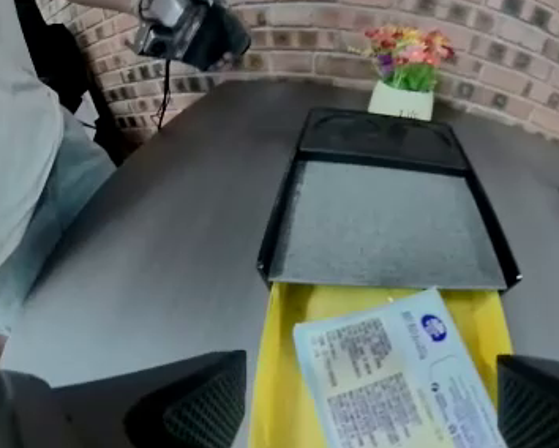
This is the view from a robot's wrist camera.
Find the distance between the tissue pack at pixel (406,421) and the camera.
3.1 inches
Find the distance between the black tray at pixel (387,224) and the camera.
7.4 inches
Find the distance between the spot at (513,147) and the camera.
14.0 inches
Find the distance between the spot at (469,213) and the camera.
7.1 inches
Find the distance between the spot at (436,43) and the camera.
11.2 inches
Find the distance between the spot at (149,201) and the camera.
14.5 inches
